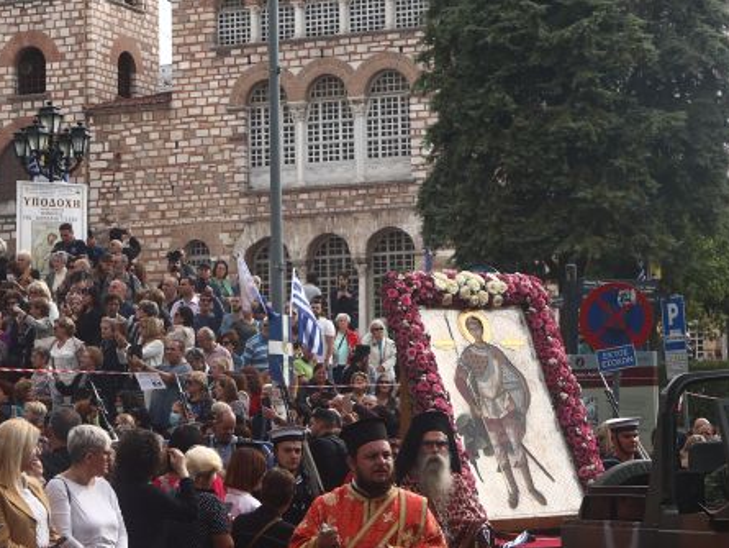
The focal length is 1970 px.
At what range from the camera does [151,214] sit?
59306 millimetres

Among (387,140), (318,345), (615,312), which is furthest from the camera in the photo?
(387,140)

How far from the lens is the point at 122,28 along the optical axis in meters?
60.8

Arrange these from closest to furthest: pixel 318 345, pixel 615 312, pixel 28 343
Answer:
1. pixel 615 312
2. pixel 28 343
3. pixel 318 345

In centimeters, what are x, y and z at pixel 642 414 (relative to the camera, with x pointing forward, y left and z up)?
(2312, -327, -164)

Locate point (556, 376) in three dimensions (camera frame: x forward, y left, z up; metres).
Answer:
(15.09, -1.47, -0.78)

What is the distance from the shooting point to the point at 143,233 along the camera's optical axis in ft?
194

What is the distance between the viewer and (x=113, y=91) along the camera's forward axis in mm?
60732

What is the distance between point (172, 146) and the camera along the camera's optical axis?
58655mm

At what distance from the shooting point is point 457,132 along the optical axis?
38613mm

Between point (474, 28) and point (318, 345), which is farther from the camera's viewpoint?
point (474, 28)

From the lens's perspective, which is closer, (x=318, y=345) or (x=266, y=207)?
(x=318, y=345)

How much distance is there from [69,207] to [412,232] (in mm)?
28920

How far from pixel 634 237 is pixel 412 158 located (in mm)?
18912

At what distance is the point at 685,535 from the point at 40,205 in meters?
18.0

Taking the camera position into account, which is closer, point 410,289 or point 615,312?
point 410,289

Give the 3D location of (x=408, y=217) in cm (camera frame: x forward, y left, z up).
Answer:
(5566, -125, 160)

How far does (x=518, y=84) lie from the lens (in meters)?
38.2

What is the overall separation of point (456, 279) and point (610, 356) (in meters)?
3.02

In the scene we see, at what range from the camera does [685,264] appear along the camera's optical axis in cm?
3916

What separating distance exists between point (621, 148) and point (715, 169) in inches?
91.1

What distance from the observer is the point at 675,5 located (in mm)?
39559

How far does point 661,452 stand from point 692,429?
8.87 ft
